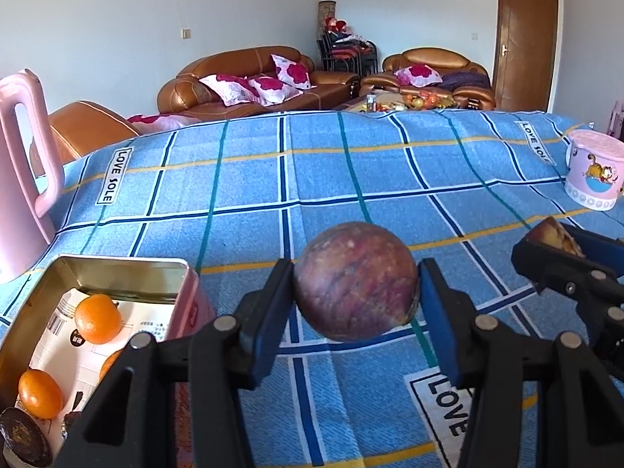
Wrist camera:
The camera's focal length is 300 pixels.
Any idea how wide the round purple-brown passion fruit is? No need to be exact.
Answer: 5 cm
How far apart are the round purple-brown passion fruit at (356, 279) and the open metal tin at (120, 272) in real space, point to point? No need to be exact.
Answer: 19 cm
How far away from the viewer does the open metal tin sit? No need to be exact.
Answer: 16 cm
